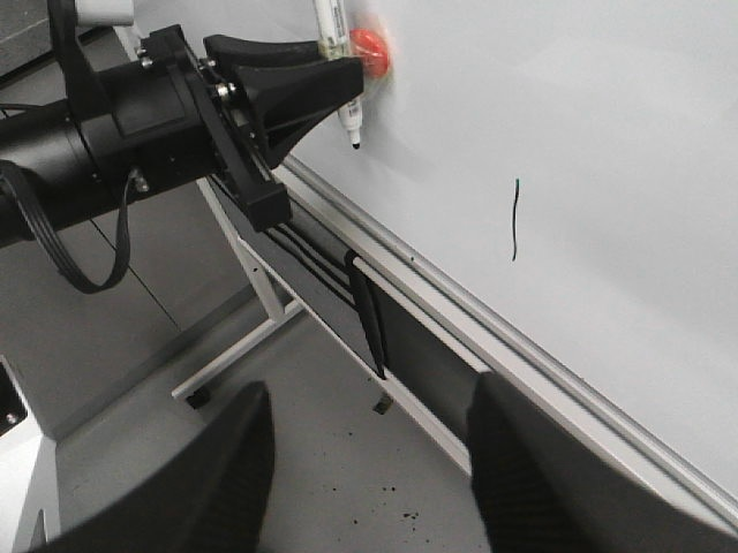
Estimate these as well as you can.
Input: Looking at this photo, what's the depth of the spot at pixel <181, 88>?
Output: 25.5 cm.
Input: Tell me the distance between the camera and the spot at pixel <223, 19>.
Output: 46.2 cm.
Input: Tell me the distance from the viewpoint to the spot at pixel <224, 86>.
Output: 26.4 cm.
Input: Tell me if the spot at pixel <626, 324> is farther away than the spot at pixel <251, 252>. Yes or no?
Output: No.
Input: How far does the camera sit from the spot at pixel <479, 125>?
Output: 28.1 cm.
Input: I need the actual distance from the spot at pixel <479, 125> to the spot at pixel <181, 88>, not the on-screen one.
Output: 14.1 cm.
